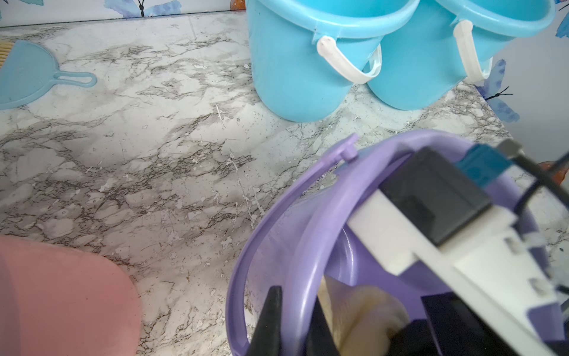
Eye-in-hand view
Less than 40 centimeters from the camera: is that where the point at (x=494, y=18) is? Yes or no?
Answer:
yes
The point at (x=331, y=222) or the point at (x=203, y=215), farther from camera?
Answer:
point at (x=203, y=215)
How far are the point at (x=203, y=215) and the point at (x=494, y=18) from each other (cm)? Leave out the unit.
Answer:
40.9
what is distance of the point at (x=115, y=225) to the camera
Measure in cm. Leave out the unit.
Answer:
25.5
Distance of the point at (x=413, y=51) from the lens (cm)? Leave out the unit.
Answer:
28.6
